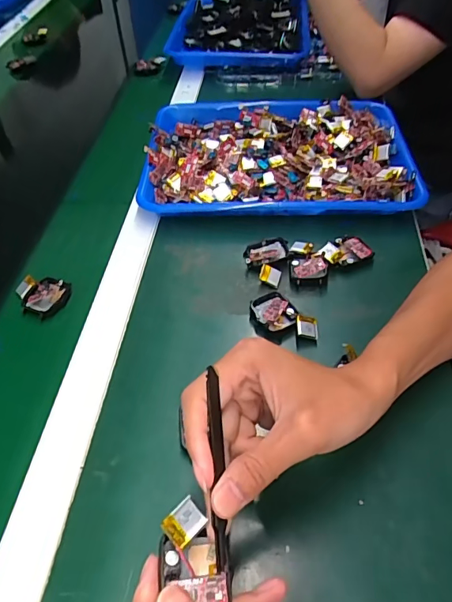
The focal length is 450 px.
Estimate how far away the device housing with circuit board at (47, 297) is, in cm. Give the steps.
Edges: (15, 292), (71, 292)
Physical size across the view ~ 5.8 cm
Apparent size = 71 - 15 = 56 px
Depth = focal length * physical size / apparent size = 450 * 5.8 / 56 = 46.6 cm
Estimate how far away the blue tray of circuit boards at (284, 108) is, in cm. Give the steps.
Edges: (137, 186), (426, 186)
Physical size across the view ~ 38.2 cm
Apparent size = 426 - 137 = 289 px
Depth = focal length * physical size / apparent size = 450 * 38.2 / 289 = 59.5 cm
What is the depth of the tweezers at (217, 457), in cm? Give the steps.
Edges: (213, 366), (222, 572)
Physical size across the view ~ 11.4 cm
Apparent size = sqrt((222 - 213)**2 + (572 - 366)**2) = 206 px
Depth = focal length * physical size / apparent size = 450 * 11.4 / 206 = 24.9 cm
